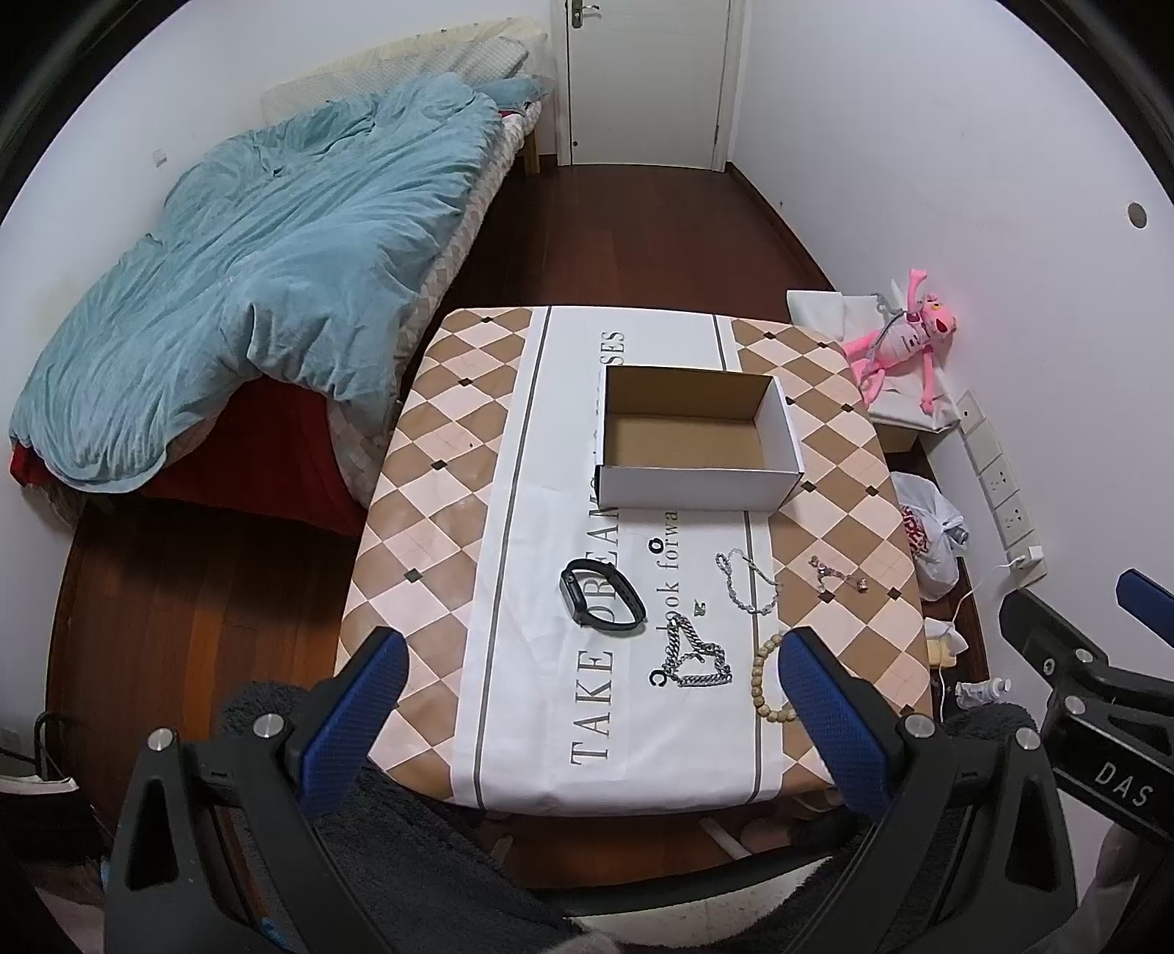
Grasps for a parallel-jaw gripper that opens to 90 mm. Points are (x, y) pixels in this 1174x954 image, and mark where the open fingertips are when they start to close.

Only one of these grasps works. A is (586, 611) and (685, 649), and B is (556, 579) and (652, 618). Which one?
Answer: B

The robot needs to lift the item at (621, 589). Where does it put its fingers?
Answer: [[590, 638], [617, 561]]

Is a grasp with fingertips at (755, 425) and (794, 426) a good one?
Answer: Yes

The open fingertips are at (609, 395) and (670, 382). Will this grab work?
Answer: No

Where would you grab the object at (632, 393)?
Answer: [[711, 466], [721, 515]]

